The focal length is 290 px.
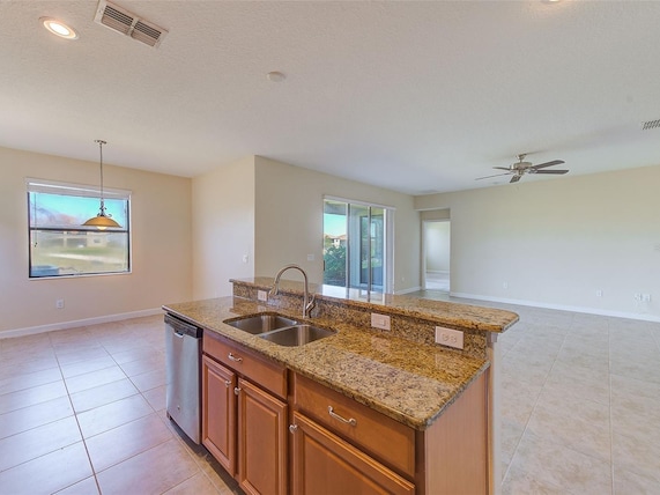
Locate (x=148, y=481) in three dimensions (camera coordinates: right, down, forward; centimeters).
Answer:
(-107, 138, 168)

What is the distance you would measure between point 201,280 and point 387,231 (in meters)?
4.34

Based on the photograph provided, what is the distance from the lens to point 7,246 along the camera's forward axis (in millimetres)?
3957

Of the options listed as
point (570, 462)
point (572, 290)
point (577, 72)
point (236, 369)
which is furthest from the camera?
point (572, 290)

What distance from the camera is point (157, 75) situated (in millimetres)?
2248

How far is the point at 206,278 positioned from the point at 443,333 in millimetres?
4853

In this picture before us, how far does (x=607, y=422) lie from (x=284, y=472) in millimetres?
2546

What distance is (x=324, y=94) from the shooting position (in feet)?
8.39

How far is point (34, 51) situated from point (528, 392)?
4.76 meters

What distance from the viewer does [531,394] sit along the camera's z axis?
8.70 ft

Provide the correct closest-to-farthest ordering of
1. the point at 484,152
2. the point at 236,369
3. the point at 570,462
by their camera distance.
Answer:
the point at 236,369
the point at 570,462
the point at 484,152

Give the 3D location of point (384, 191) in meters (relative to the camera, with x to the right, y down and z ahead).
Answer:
(1.29, -1.33, 6.88)

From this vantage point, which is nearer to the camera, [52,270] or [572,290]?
[52,270]

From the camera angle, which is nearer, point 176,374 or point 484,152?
point 176,374

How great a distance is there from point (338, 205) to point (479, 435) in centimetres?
491

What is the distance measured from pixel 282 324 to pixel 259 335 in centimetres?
44

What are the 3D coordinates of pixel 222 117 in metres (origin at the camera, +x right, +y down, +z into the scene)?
(-1.12, -1.35, 2.98)

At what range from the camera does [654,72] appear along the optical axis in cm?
225

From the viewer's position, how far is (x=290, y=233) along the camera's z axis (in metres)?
4.77

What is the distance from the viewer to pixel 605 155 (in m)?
4.39

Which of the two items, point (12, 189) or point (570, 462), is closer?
point (570, 462)

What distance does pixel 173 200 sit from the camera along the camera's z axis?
5480 millimetres

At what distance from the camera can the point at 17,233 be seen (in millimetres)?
4033
